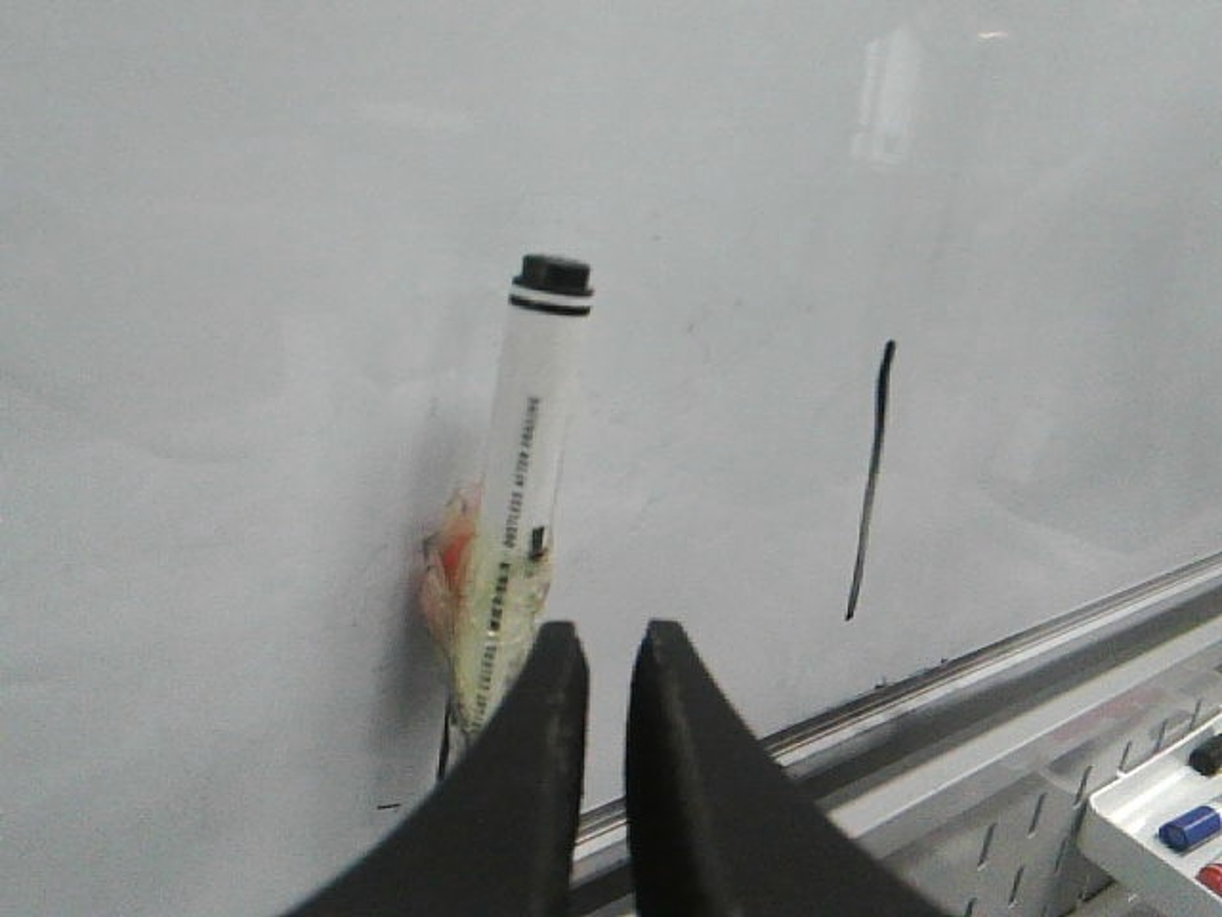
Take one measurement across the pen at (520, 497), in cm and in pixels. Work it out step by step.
Actual size ≈ 1.4 cm
Edge pixels: (483, 491), (554, 503)
Size in the image = sqrt((554 - 483)^2 + (503 - 491)^2) = 72 px
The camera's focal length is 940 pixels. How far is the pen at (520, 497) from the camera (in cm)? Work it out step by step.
Distance from the camera = focal length * actual size / size in the image = 940 * 1.4 / 72 = 18.3 cm
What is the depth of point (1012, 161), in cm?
27.2
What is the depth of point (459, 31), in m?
0.164
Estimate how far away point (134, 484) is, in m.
0.155
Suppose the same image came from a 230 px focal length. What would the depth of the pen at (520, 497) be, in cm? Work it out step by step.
Distance from the camera = focal length * actual size / size in the image = 230 * 1.4 / 72 = 4.5 cm
